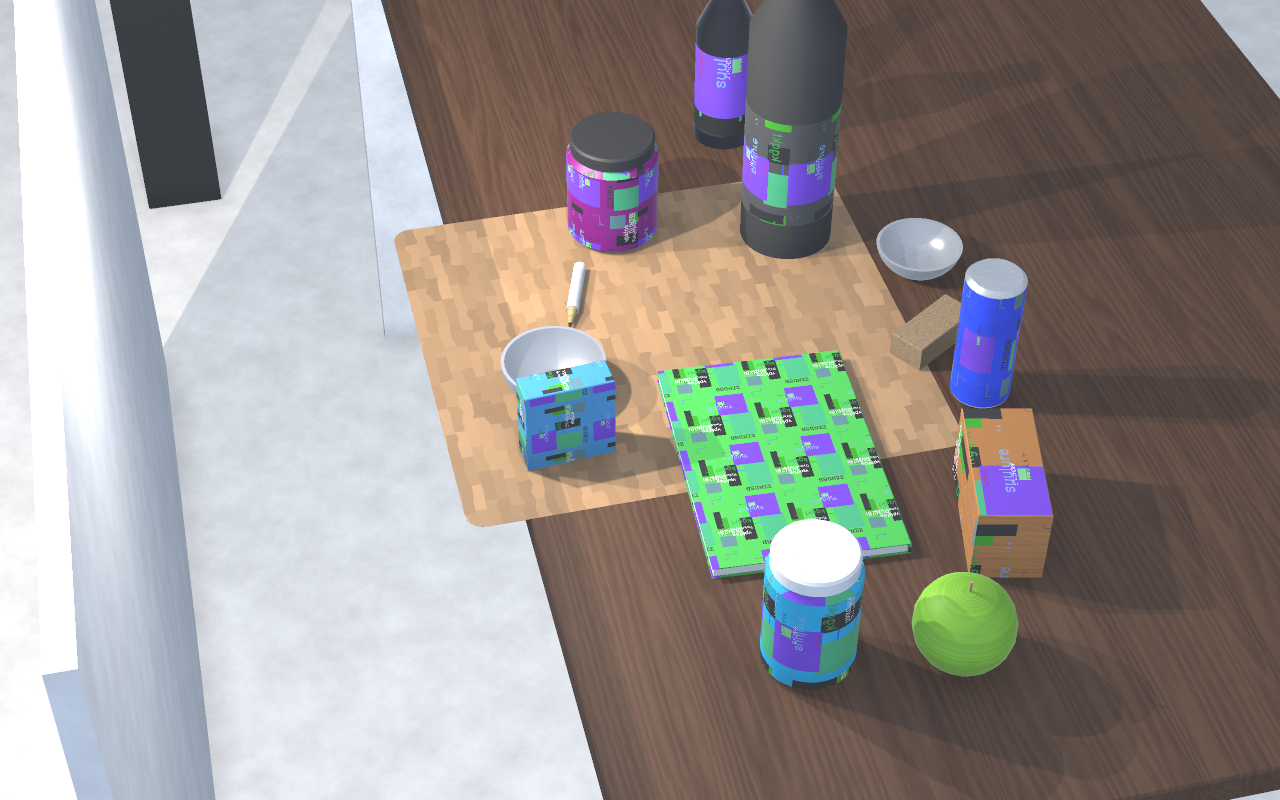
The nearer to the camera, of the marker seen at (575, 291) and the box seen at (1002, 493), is the box.
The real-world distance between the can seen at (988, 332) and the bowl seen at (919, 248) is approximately 0.24 m.
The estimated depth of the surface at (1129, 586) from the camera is 1.72 m.
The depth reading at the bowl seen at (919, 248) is 2.04 m.
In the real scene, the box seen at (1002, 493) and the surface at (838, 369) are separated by 0.25 m, point to point.
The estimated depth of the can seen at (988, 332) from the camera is 1.81 m.
